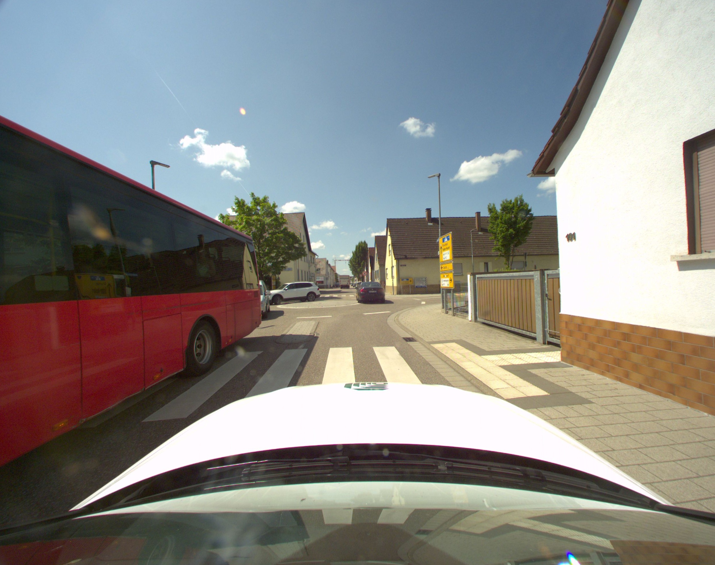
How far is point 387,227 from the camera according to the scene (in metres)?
33.0

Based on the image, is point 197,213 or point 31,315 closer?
point 31,315

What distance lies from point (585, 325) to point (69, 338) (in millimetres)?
6352

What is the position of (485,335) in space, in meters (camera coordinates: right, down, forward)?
(3.19, 1.40, 6.92)

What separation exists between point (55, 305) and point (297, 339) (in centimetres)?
505

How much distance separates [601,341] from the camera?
12.8 feet

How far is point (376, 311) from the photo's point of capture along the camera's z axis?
13.6 meters

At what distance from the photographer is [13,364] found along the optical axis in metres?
1.99

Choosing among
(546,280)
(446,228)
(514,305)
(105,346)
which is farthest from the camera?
(446,228)

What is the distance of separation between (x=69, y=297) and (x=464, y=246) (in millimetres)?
30987

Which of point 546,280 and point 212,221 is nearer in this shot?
point 212,221

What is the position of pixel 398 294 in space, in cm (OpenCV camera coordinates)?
(380, 143, 2812)

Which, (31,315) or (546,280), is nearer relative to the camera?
(31,315)

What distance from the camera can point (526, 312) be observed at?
6.54 meters

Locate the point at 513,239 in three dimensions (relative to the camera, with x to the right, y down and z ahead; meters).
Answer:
(14.49, -3.93, 25.69)

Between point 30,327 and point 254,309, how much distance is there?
5.21 m

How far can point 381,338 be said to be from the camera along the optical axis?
7112 mm

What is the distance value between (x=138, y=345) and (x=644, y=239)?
6314 millimetres

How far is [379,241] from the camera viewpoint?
45.3m

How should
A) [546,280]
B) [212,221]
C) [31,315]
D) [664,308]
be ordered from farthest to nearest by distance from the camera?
[546,280] → [212,221] → [664,308] → [31,315]

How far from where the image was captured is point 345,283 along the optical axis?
6908cm

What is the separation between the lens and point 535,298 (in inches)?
239

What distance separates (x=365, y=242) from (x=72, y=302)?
54983 millimetres
